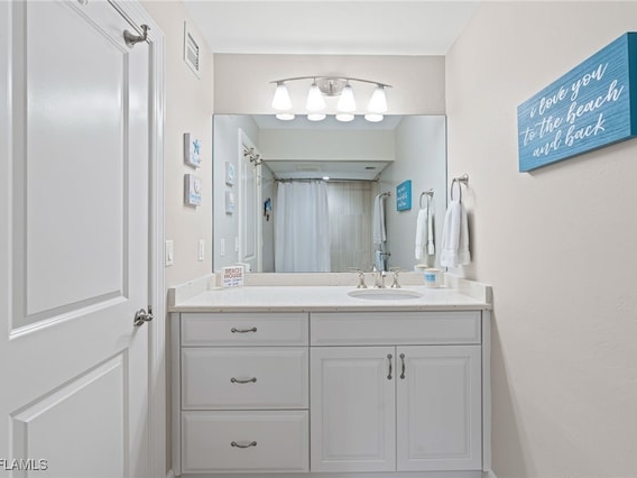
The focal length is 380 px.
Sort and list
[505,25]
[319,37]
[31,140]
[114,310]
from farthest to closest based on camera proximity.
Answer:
[319,37] > [505,25] > [114,310] > [31,140]

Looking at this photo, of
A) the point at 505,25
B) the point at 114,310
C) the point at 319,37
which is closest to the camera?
the point at 114,310

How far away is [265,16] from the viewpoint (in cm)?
202

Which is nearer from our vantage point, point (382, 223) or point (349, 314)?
point (349, 314)

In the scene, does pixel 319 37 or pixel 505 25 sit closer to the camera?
pixel 505 25

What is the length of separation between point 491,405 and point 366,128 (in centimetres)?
174

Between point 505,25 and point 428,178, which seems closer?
point 505,25

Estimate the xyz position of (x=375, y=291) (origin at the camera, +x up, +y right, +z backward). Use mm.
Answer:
(-311, 339, -2285)

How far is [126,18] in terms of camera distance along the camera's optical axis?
4.48ft

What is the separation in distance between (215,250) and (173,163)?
71cm

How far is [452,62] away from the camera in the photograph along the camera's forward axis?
230 centimetres

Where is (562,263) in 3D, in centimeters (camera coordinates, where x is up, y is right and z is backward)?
(-8, 78, -121)

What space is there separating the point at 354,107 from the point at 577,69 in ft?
4.87

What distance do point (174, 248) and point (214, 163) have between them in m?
0.77

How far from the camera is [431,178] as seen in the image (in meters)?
2.42

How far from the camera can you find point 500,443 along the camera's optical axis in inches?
66.2

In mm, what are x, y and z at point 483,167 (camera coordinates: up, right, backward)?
(343, 796, -1827)

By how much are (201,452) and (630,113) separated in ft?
6.58

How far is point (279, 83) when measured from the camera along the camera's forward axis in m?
2.41

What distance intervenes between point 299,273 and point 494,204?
49.4 inches

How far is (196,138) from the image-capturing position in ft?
6.87

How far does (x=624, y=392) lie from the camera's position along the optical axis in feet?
3.22

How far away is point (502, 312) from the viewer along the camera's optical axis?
166cm
